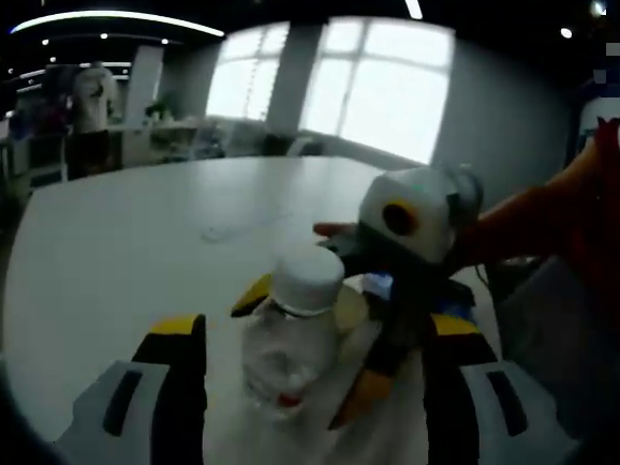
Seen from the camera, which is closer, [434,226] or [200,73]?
[434,226]

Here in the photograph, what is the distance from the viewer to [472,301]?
0.332 metres

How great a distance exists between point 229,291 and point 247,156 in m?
2.447

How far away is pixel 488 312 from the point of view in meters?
0.354

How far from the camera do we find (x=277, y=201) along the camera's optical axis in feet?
2.174

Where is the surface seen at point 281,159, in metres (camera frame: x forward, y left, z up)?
(1.345, 0.176, 0.451)

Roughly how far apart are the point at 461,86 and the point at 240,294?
273.5 centimetres

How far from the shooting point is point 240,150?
2.463 meters

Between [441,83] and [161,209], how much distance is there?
2707 mm

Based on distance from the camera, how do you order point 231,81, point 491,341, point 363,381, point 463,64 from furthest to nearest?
point 231,81 → point 463,64 → point 491,341 → point 363,381

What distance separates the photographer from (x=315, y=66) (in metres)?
2.452

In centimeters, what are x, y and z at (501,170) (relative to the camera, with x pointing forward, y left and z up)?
(170.2, -202.0, 61.9)

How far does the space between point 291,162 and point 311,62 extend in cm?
219.6

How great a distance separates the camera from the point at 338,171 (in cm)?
132.0

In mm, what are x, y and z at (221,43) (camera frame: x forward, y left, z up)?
(3121, 1807, 3756)

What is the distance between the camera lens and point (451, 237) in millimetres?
136

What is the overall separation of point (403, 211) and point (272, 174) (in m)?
0.872

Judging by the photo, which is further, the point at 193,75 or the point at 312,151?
the point at 193,75

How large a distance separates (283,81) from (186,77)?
3146 mm

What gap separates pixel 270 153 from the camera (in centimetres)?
256.9

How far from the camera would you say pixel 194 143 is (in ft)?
7.109

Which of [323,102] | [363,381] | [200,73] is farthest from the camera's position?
[200,73]
